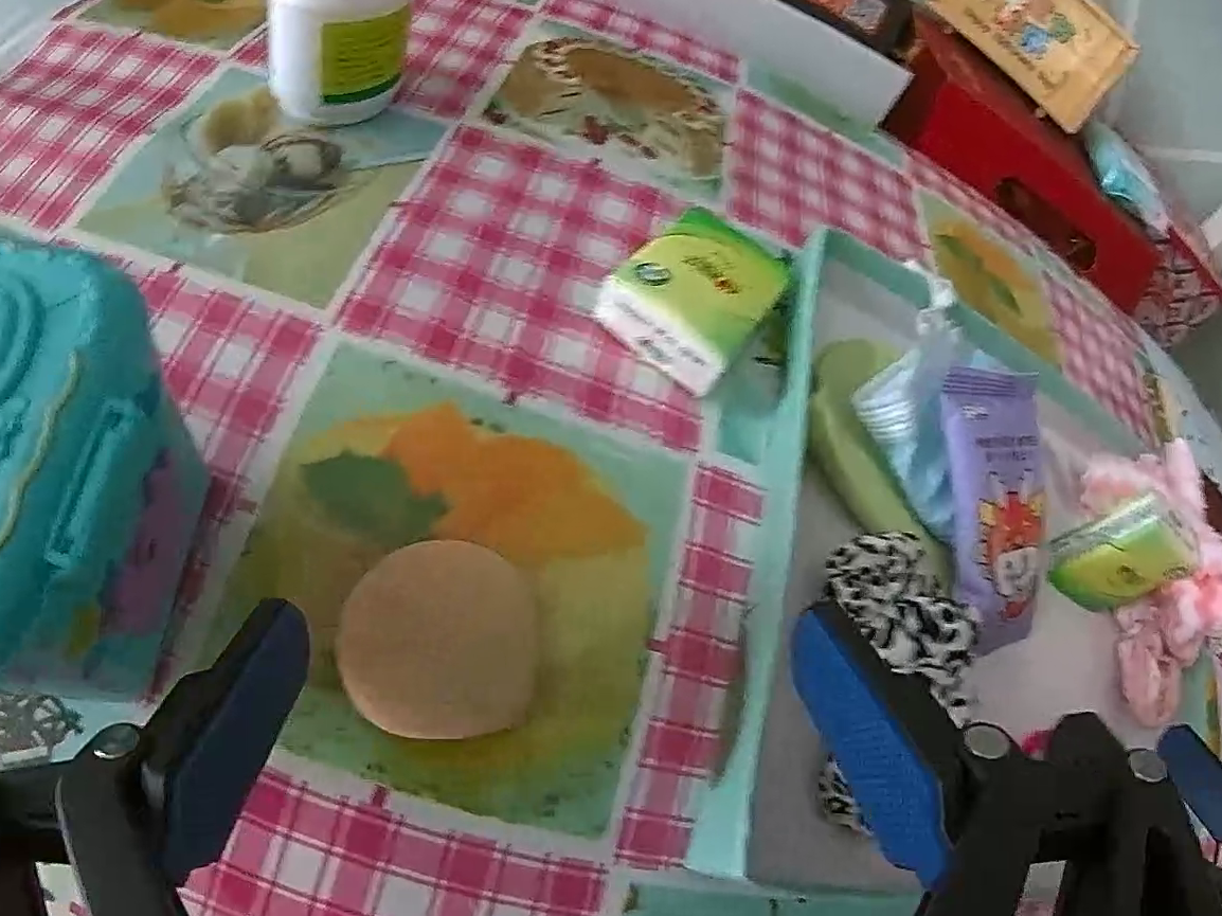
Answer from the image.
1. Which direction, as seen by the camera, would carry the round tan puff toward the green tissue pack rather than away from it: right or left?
right
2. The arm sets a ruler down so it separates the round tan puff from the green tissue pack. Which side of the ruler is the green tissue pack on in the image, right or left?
right
